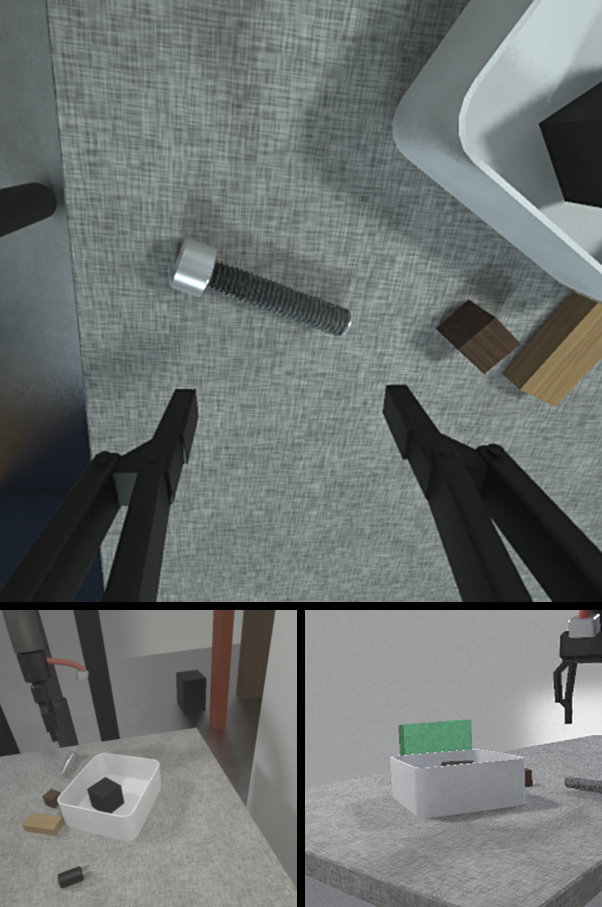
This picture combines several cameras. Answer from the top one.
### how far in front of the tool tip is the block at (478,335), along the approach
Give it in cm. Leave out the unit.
9.0

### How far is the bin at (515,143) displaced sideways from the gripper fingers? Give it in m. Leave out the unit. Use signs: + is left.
-0.140

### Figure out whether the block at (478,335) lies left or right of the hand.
right

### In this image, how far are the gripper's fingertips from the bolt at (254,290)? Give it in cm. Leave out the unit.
8.9

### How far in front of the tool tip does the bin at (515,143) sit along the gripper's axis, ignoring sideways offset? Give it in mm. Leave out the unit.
119

